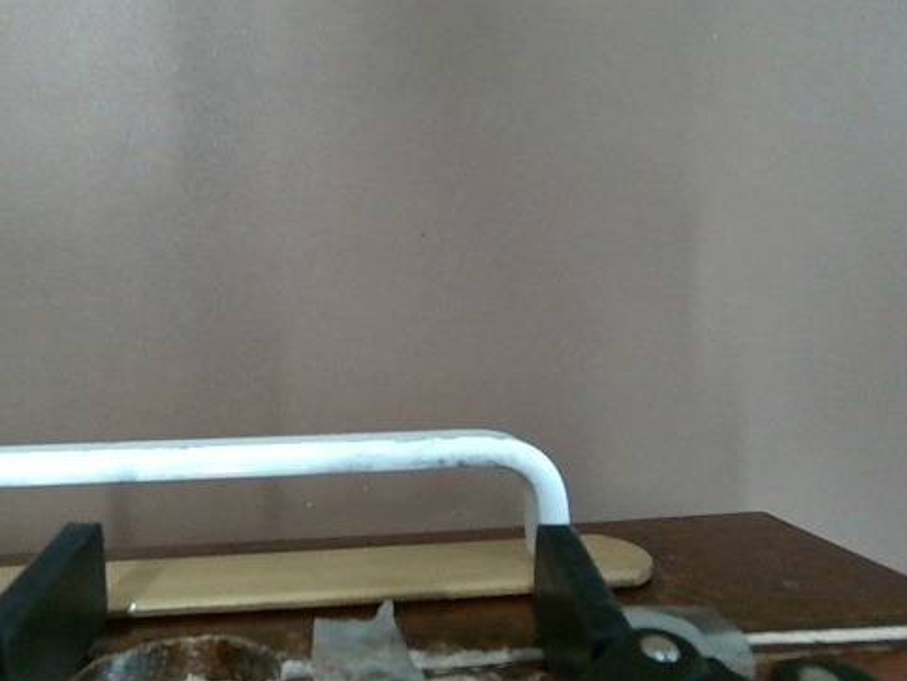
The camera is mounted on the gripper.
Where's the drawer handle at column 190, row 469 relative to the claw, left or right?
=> left
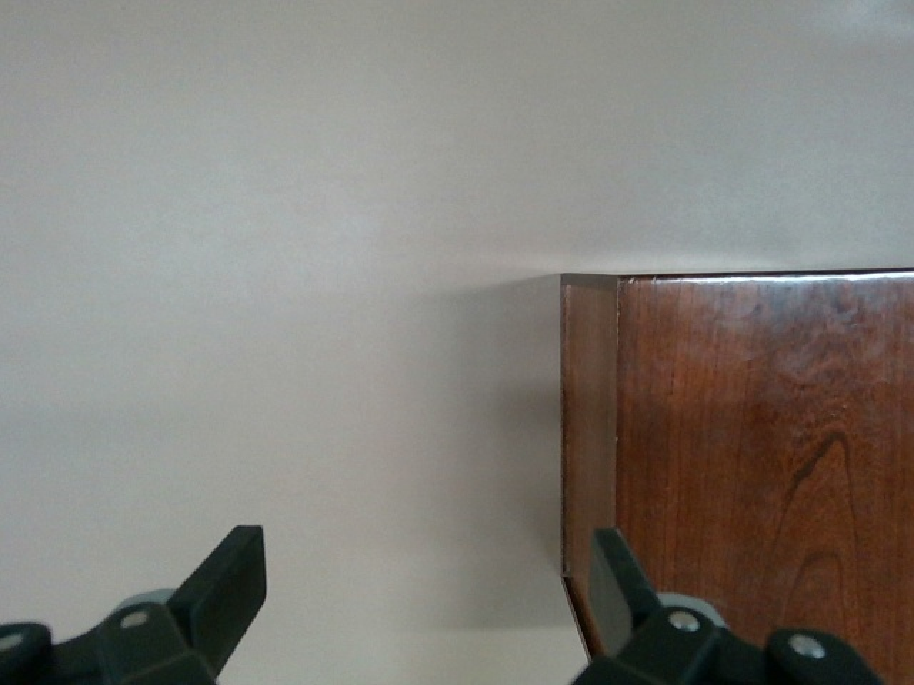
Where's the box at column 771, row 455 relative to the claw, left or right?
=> right
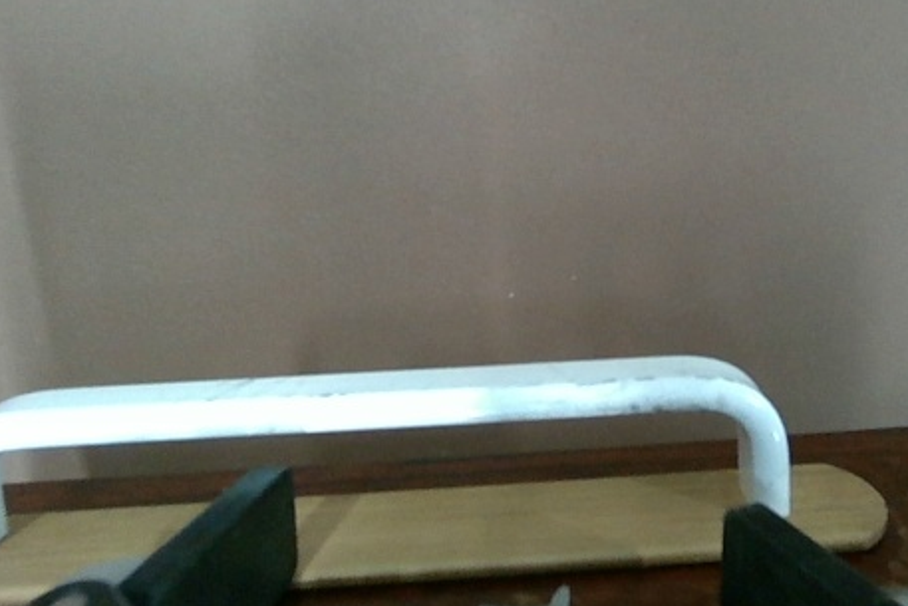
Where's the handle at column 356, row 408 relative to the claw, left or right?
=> left
